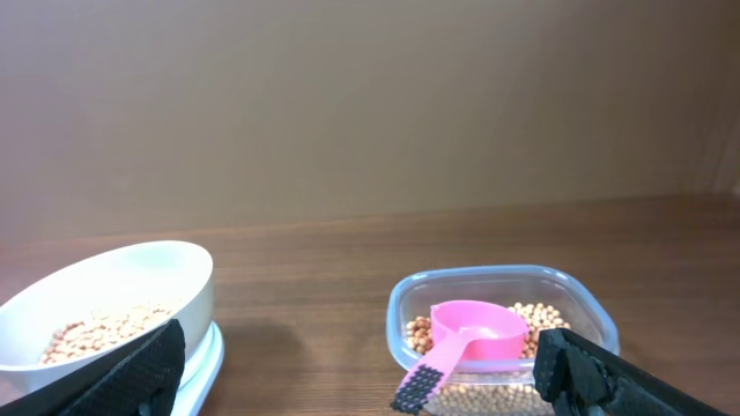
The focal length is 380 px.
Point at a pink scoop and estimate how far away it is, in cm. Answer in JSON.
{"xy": [481, 321], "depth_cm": 32.5}
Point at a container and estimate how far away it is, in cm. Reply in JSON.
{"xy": [489, 387], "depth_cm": 25.7}
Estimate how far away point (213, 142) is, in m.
0.60
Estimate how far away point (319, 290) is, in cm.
45.6
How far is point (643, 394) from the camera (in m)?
0.06
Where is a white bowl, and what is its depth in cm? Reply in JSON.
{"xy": [150, 272], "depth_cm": 38.4}
